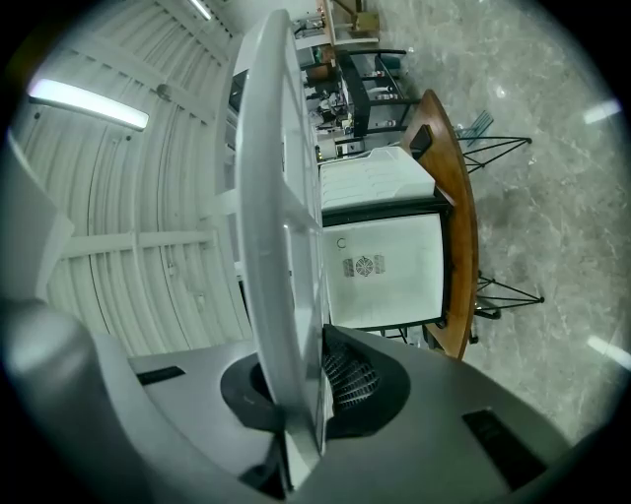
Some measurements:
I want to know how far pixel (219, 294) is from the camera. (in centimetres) 161.6 cm
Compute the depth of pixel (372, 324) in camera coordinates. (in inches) 19.0 in
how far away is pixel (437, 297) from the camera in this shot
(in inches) 17.3 in
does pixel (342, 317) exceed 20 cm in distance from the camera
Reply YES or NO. YES
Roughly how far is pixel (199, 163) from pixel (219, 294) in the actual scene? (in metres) 1.765 m
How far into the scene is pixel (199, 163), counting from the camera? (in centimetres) 151.6 cm
